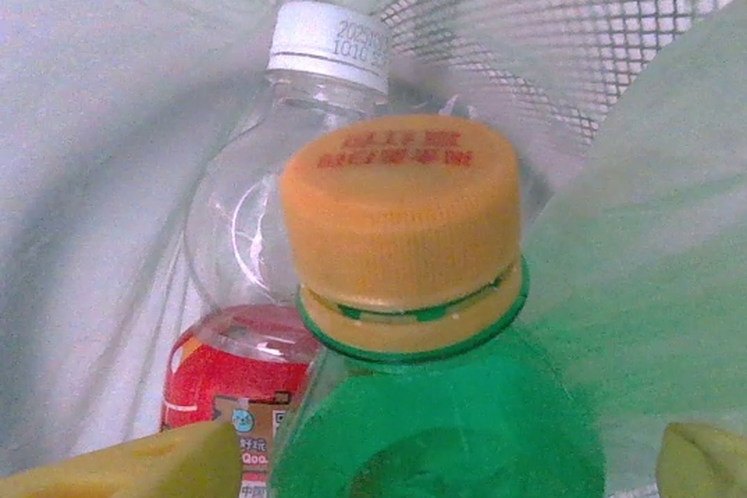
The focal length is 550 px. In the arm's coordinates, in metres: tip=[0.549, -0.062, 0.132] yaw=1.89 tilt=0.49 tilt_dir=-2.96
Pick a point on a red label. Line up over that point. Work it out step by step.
Red label: pixel (223, 387)
Spot straight below the gripper: (427, 351)
Gap right in the image ≈ -0.051 m
Gap up in the image ≈ 0.002 m
Image right, in the arm's axes = (cos(yaw), sin(yaw)) = (cos(1.89), sin(1.89)) = (-0.314, 0.949)
Image up, in the arm's axes = (-sin(yaw), cos(yaw)) = (-0.949, -0.314)
Move = gap right × image right + gap up × image up = -0.051 × (-0.314, 0.949) + 0.002 × (-0.949, -0.314) = (0.014, -0.049) m
Goal = tip + move = (0.549, -0.062) + (0.014, -0.049) = (0.563, -0.111) m
Distance to move = √(0.014² + (-0.049)²) = 0.051 m
Lined up before the move (within 0.02 m)? 0.051 ≥ 0.02, so no
